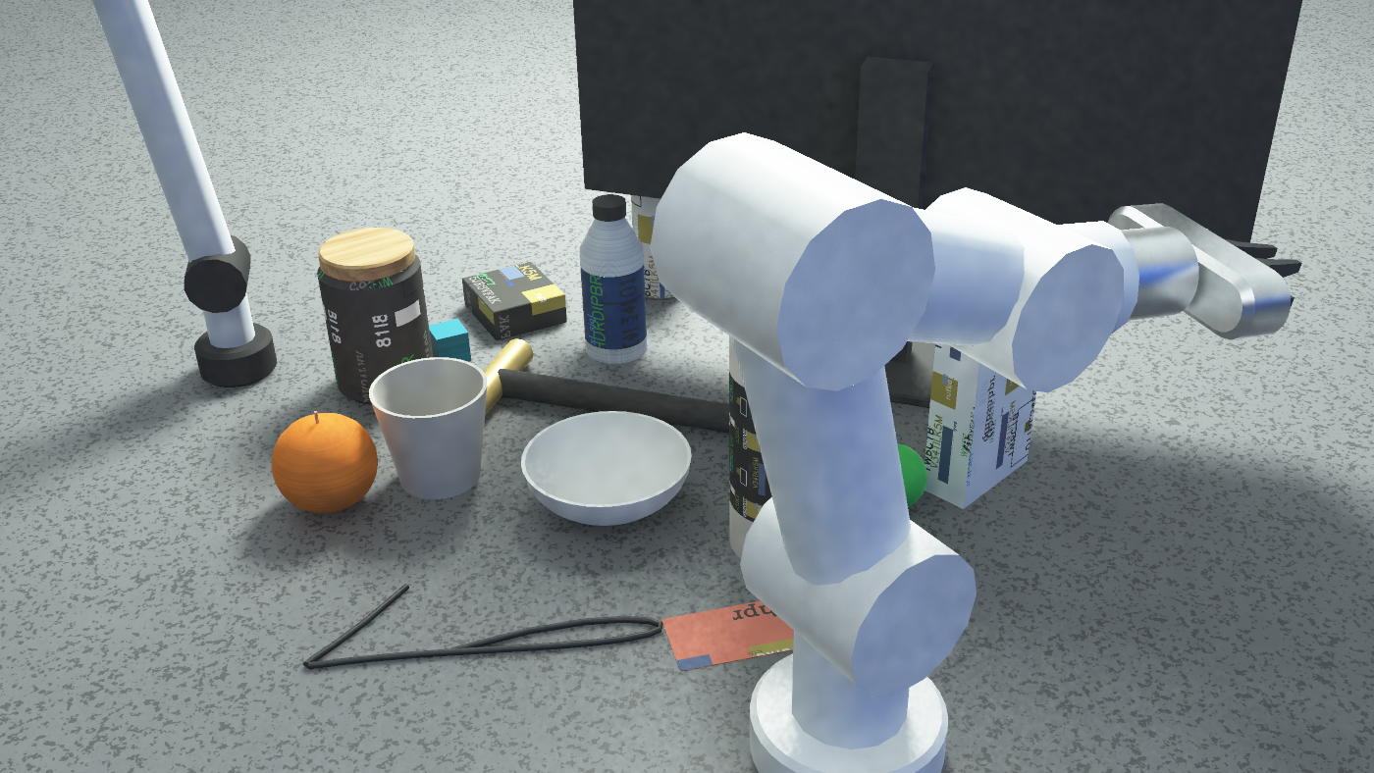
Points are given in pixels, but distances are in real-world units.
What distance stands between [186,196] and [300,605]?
1.279 feet

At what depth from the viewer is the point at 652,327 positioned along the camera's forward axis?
131.6cm

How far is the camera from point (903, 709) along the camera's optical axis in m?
0.807

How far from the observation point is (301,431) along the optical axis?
1.035 metres

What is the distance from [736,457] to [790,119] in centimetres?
35.6

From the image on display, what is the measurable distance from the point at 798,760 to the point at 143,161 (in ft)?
4.218

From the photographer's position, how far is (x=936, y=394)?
1.027 metres

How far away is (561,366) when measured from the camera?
125.4cm

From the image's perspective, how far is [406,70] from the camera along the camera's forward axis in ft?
6.565

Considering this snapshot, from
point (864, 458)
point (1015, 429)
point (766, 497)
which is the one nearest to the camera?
point (864, 458)

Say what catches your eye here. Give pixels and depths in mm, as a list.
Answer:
- jar (372, 306): 1146 mm
- bottle (612, 284): 1215 mm

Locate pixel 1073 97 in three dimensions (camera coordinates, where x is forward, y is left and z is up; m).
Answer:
(1.085, -0.308, 0.231)

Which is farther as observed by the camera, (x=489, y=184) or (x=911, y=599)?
(x=489, y=184)

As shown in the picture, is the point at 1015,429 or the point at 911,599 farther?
the point at 1015,429

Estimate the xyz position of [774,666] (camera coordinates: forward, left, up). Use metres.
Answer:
(0.859, -0.055, -0.177)

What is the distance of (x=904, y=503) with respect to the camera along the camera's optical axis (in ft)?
2.393

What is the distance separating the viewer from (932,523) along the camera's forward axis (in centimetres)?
104.1

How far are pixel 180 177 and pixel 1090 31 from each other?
0.748 metres
